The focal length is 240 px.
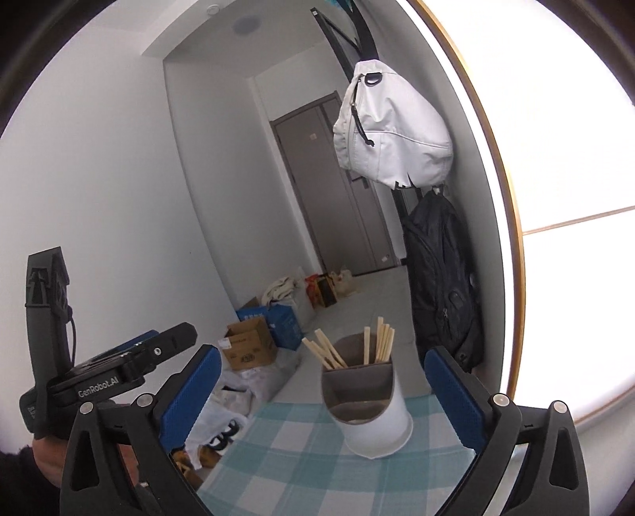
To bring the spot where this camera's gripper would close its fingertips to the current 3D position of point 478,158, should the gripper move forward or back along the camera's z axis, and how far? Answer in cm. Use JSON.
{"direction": "forward", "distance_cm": 12.0}

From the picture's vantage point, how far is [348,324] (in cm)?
173.7

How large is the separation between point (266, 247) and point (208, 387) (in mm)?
2073

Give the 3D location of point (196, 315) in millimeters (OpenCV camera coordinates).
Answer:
(-732, 222, 1238)

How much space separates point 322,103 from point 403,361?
2.582 metres

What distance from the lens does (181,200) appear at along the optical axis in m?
1.267

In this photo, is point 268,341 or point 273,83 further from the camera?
point 273,83

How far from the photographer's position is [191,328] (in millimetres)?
162

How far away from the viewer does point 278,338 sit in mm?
1486

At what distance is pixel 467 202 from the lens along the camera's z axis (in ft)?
1.268

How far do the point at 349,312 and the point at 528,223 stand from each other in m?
1.703

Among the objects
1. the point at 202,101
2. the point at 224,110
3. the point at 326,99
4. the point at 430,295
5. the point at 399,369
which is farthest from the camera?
the point at 326,99

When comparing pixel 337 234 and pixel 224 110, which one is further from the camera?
pixel 337 234

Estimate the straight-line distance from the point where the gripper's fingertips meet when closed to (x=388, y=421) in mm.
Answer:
235

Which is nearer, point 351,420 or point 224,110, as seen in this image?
point 351,420

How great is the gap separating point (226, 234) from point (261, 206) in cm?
60.3

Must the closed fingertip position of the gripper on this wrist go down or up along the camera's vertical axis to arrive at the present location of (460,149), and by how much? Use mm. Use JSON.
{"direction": "up", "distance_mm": 240}

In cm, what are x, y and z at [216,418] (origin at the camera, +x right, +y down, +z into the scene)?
(-48.9, 64.1, 88.4)

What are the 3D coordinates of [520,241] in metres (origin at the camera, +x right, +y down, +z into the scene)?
(0.271, -0.048, 0.258)

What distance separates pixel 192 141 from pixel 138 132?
19.73 inches

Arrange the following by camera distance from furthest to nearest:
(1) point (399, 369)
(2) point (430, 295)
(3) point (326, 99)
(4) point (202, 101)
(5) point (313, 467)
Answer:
1. (3) point (326, 99)
2. (4) point (202, 101)
3. (1) point (399, 369)
4. (2) point (430, 295)
5. (5) point (313, 467)

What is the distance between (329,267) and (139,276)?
2.174 meters

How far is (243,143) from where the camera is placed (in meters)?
2.007

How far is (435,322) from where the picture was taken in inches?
19.20

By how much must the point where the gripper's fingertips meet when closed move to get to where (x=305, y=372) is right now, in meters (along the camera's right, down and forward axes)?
(-0.116, 0.514, 1.199)

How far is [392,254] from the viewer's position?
260.5 centimetres

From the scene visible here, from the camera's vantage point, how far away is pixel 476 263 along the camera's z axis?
17.22 inches
